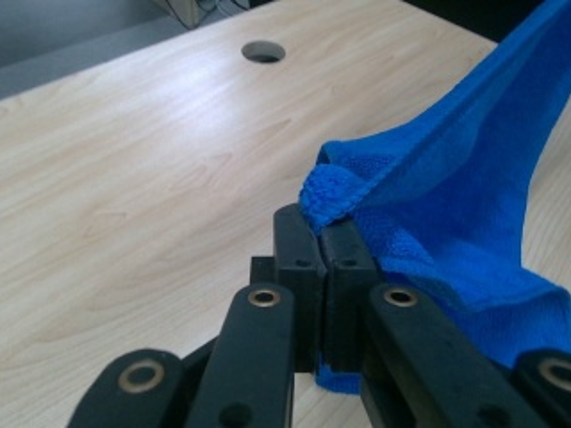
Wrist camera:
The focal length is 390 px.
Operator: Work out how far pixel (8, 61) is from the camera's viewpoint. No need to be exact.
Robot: Close to 134 cm.
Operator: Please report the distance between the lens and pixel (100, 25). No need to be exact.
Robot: Its depth is about 154 cm.
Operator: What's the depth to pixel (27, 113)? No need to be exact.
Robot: Approximately 33 cm.
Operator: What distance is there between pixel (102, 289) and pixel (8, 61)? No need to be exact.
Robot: Looks like 153 cm.
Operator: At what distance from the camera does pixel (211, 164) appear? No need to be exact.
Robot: Roughly 32 cm.
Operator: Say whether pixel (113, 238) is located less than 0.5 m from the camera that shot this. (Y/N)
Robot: Y.
